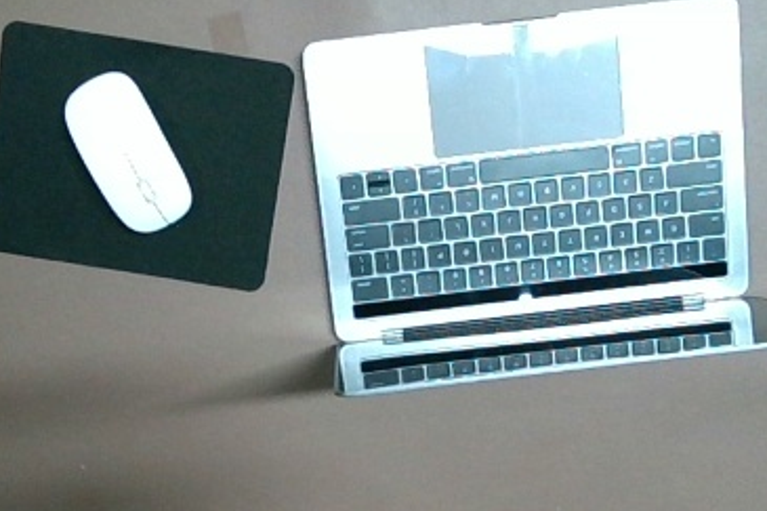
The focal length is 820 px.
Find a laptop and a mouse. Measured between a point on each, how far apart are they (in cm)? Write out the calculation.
Laptop: pixel (530, 175), depth ≈ 57.4 cm
Mouse: pixel (125, 154), depth ≈ 55.6 cm
Difference in the image plane ≈ 28.2 cm
Depth difference = 57.4 − 55.6 = 1.8 cm
Distance = √(difference in the image plane² + depth difference²) = √(28.2² + 1.8²) = 28.3 cm
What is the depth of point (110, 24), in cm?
56.3
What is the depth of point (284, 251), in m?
0.588
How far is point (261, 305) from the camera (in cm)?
59.4
